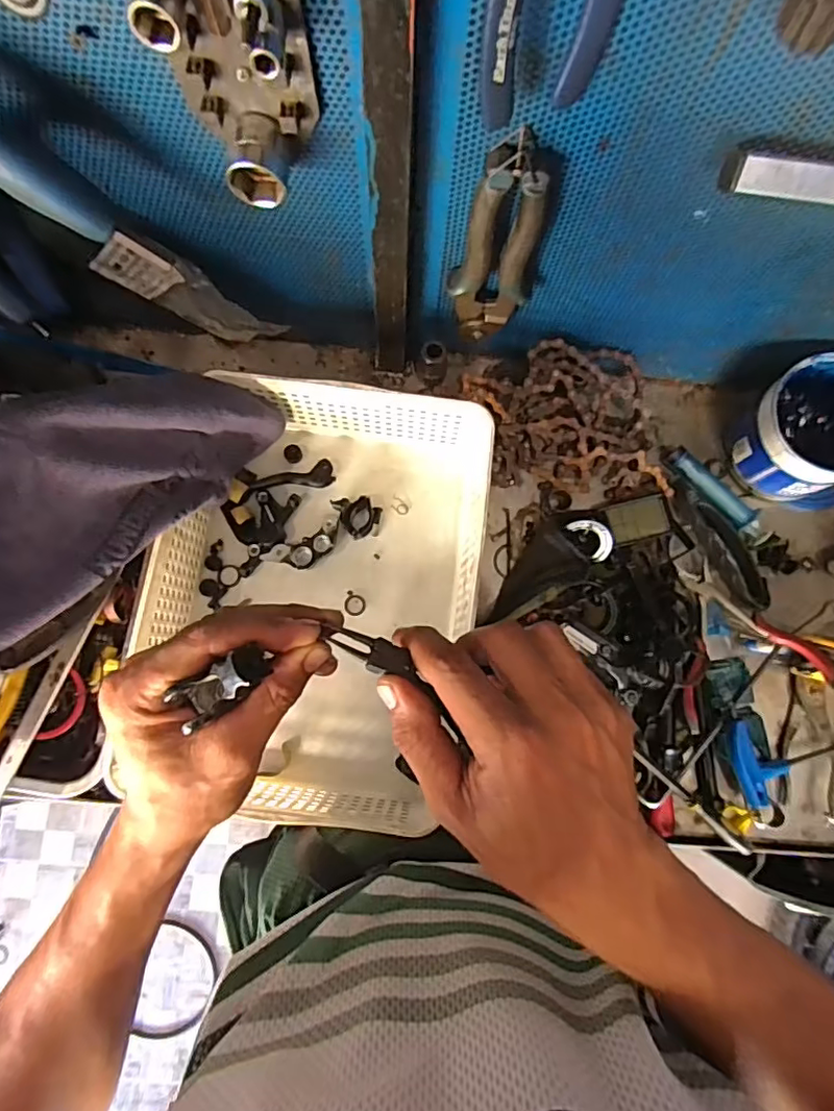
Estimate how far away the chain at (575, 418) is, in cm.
53.4
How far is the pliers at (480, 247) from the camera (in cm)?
41.9
